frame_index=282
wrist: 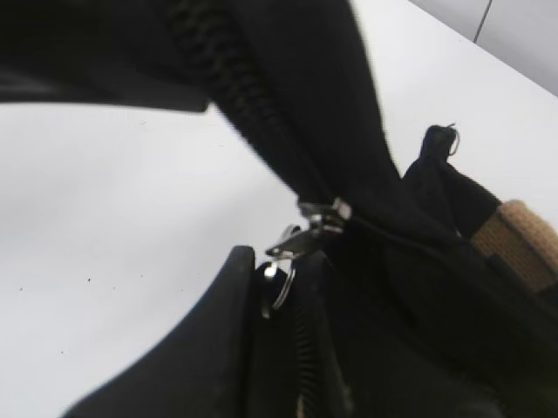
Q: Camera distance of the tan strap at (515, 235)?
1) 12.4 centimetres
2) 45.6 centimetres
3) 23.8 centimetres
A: 1) 12.4 centimetres
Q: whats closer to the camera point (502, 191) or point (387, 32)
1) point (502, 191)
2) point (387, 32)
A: 1) point (502, 191)
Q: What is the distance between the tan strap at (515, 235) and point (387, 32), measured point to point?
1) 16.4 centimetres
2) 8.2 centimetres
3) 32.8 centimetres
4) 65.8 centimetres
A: 3) 32.8 centimetres
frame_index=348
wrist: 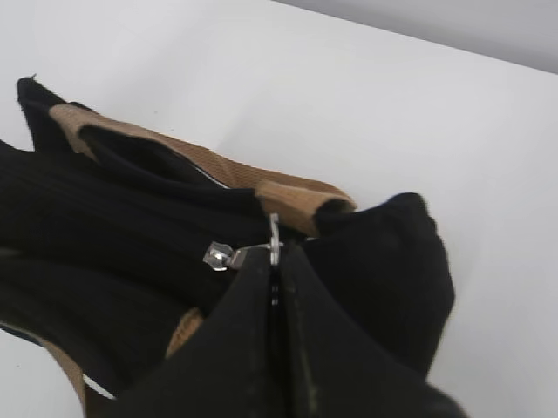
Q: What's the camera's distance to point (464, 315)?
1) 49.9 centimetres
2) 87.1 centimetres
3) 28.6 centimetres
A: 3) 28.6 centimetres
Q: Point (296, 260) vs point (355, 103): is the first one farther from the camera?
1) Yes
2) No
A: 2) No
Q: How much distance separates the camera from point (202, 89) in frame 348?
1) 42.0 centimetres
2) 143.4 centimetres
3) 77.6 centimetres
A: 1) 42.0 centimetres
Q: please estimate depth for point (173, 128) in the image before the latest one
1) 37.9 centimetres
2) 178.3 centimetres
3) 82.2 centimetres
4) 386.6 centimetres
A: 1) 37.9 centimetres
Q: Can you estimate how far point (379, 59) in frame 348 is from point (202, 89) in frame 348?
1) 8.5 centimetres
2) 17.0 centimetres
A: 2) 17.0 centimetres
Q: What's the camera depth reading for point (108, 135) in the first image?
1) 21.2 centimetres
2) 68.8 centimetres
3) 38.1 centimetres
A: 3) 38.1 centimetres
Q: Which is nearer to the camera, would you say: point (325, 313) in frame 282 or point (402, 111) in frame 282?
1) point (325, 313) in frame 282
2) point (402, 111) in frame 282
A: 1) point (325, 313) in frame 282
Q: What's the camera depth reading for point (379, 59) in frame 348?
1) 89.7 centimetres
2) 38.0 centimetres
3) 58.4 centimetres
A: 2) 38.0 centimetres
